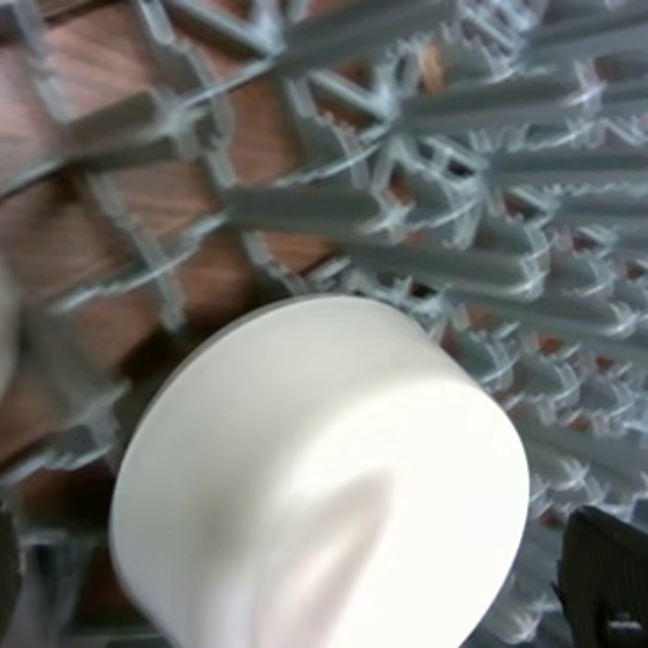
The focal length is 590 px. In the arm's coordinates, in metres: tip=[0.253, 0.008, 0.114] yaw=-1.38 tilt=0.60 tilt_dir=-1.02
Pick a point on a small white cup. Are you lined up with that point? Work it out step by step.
Small white cup: at (321, 476)
Going straight down, the gripper lands at: (98, 362)
Offset right in the image ≈ 0.029 m
Offset up in the image ≈ -0.011 m
Image right, in the arm's axes = (cos(yaw), sin(yaw)) = (cos(-1.38), sin(-1.38)) = (0.190, -0.982)
Image up, in the arm's axes = (-sin(yaw), cos(yaw)) = (0.982, 0.190)
Move = offset right * image right + offset up * image up = 0.029 * (0.190, -0.982) + (-0.011) * (0.982, 0.190) = (-0.005, -0.031) m
Target = tip + move = (0.253, 0.008) + (-0.005, -0.031) = (0.248, -0.023) m
Length of the move = sqrt((-0.005)^2 + (-0.031)^2) = 0.031 m
Lined up (within 0.02 m)? 0.031 >= 0.02, so no
